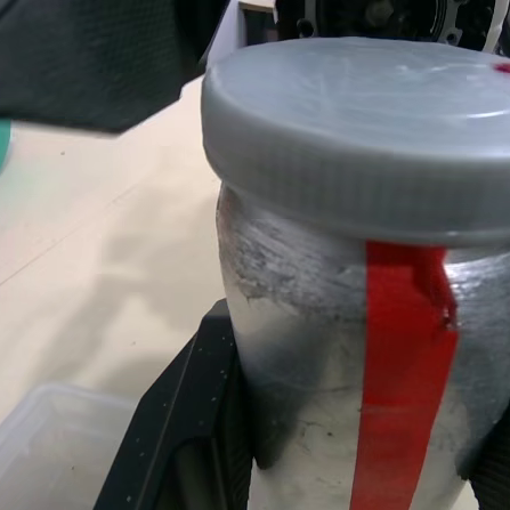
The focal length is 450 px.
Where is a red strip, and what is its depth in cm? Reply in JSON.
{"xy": [393, 396], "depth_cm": 5.7}
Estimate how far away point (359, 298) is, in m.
0.053
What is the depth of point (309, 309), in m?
0.055
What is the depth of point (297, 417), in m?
0.062
